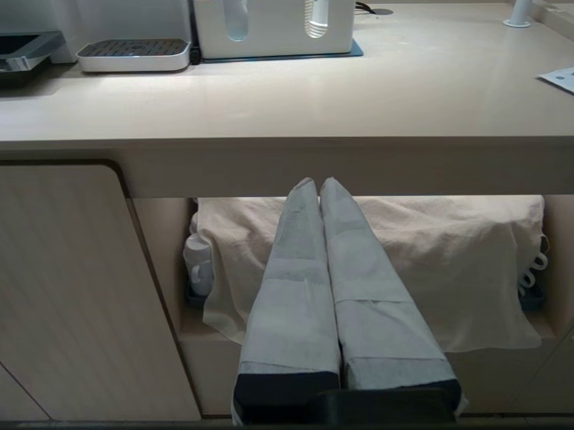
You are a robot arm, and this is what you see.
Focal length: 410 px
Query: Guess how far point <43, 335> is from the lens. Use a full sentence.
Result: From the look of it, point <43, 335> is 82.5 cm from the camera.
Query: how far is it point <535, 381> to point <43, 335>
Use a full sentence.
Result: The real-world distance between point <535, 381> and point <43, 335> is approximately 113.1 cm.
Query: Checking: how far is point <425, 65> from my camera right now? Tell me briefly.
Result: The camera is separated from point <425, 65> by 72.5 cm.
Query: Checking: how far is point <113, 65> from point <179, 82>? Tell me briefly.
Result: Point <113, 65> and point <179, 82> sit about 12.7 cm from each other.
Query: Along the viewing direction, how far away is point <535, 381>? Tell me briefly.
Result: The camera sees point <535, 381> at a depth of 99.6 cm.
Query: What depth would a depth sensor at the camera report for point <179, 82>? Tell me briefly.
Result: The z-distance from the camera to point <179, 82> is 67.5 cm.
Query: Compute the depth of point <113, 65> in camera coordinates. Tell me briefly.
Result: Point <113, 65> has a depth from the camera of 69.6 cm.
